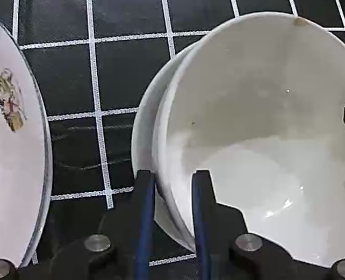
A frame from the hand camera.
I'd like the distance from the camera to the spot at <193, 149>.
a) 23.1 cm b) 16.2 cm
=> b
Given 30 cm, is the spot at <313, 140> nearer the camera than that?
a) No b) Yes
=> b
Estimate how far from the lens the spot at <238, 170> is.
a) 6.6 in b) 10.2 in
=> a
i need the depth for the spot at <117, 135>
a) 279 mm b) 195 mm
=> b
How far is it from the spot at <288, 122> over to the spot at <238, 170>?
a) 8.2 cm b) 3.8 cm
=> b
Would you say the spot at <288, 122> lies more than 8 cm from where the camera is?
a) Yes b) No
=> a
